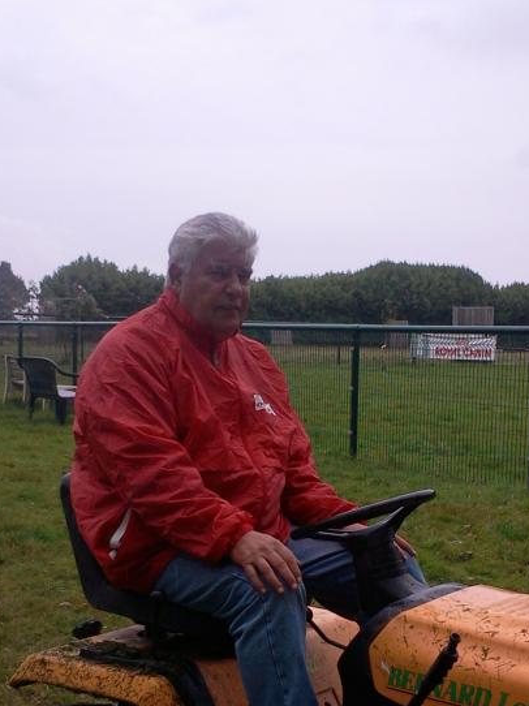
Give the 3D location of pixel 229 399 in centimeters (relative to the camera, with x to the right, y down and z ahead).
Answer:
(-10, 13, 335)

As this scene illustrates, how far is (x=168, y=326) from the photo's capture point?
11.0ft

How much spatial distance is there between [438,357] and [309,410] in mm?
1772

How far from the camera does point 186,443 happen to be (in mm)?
3184

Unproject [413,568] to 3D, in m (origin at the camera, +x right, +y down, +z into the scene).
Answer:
(0.43, 0.62, 3.32)

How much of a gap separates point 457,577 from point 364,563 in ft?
14.1

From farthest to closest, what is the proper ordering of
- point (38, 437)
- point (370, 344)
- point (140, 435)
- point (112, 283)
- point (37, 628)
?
point (112, 283) > point (38, 437) > point (370, 344) > point (37, 628) > point (140, 435)

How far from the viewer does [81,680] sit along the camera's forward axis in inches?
122

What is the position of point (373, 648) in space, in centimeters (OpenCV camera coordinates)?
(26, 72, 279)

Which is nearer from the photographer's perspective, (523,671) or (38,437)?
(523,671)

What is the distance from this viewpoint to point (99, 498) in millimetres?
3116

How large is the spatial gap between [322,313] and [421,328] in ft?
72.0

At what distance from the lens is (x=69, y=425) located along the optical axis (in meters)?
14.8

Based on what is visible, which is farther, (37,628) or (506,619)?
(37,628)

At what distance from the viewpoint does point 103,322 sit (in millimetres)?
17370

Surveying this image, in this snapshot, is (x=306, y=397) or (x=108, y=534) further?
(x=306, y=397)

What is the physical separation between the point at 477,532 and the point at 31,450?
583cm

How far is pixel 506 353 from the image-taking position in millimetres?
10025

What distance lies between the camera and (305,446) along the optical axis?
3.78m

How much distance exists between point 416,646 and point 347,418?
881cm

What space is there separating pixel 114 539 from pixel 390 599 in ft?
2.43

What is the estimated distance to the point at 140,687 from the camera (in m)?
2.98

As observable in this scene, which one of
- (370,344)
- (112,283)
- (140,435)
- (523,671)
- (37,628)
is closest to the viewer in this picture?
(523,671)
